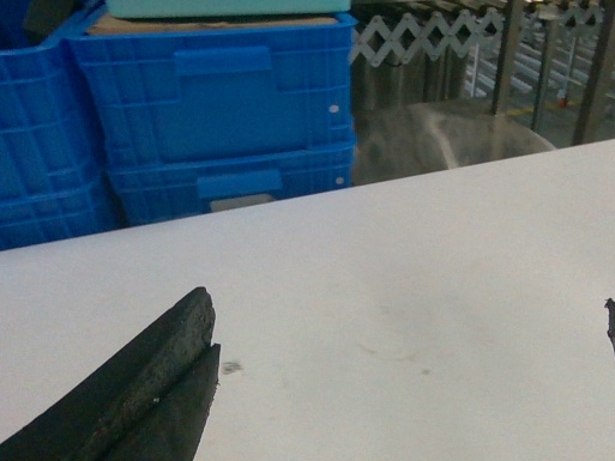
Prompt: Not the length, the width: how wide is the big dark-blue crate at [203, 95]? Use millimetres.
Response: 158 mm

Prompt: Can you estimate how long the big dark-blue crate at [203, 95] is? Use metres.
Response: 0.293 m

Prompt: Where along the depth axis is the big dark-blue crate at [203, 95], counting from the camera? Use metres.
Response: 0.568 m

